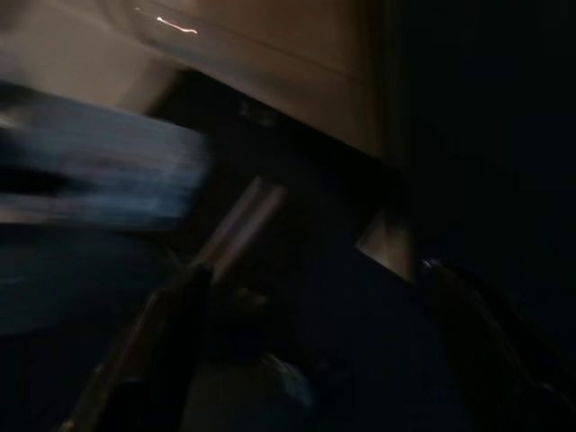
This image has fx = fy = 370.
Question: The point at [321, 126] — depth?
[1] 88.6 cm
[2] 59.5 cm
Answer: 1

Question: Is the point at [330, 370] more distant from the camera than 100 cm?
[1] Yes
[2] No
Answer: 2

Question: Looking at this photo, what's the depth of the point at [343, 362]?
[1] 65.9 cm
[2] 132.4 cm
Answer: 1

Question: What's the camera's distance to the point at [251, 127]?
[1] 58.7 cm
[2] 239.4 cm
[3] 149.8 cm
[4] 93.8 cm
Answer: 4

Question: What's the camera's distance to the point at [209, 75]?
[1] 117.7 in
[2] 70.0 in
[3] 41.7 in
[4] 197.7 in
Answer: 3

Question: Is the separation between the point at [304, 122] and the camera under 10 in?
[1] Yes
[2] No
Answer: 2

